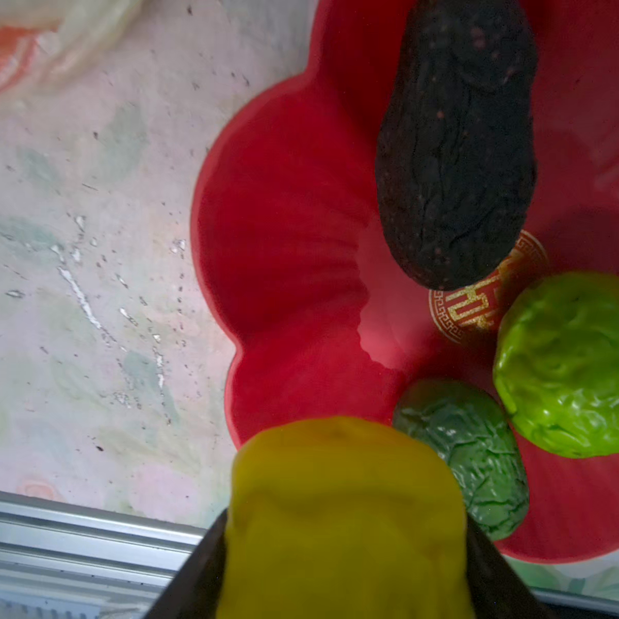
With respect to the fingers, the dark avocado at (456, 149) is located on the right.
With respect to the fingers, the red plate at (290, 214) is located on the left.
With respect to the fingers, the green avocado at (467, 456) is located on the right.
With respect to the fingers, the bumpy green citrus is located on the right.
To bring the jaws onto the red plate vertically in the wrist view, the gripper should travel 61 millimeters up.
Depth-wise, along the approach, the dark avocado at (456, 149) lies in front of the fingers by 50 millimeters.
Along the gripper's pointing direction, the green avocado at (467, 456) lies ahead of the fingertips by 46 millimeters.
